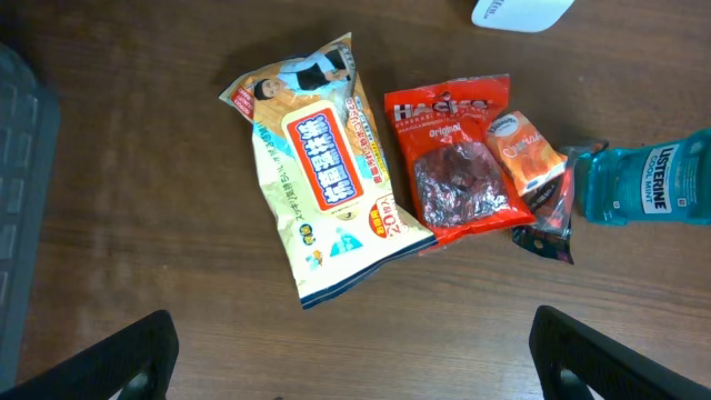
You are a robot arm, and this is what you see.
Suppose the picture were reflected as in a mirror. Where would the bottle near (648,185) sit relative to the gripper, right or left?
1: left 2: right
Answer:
1: left
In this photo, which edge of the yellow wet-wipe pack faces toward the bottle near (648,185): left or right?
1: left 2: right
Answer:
2: right
